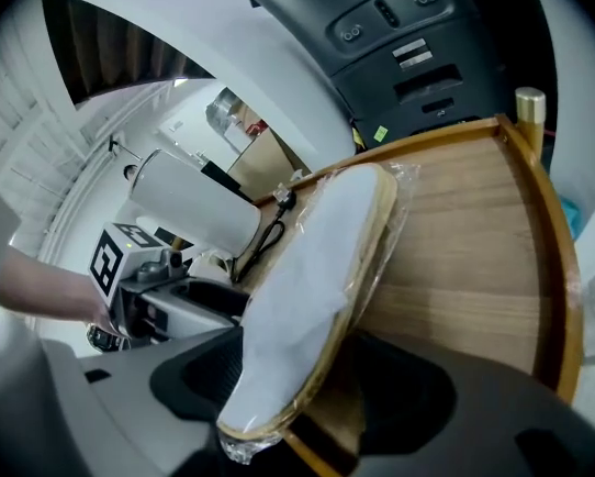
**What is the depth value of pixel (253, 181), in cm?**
Around 84.9 cm.

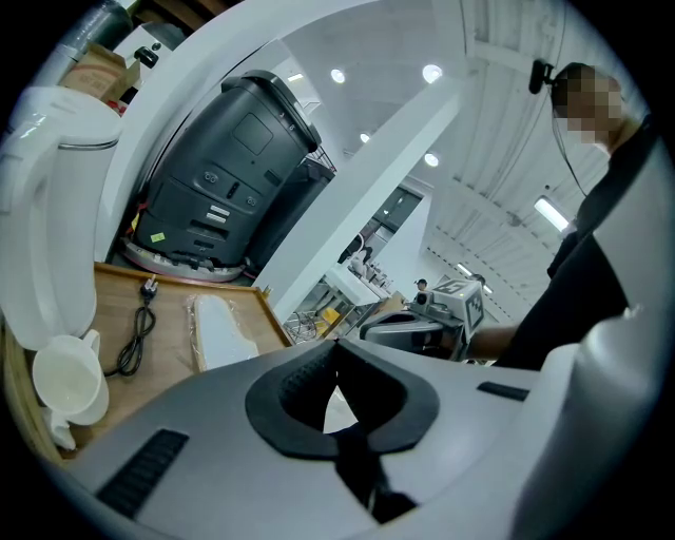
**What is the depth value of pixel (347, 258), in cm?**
Around 144.2 cm.

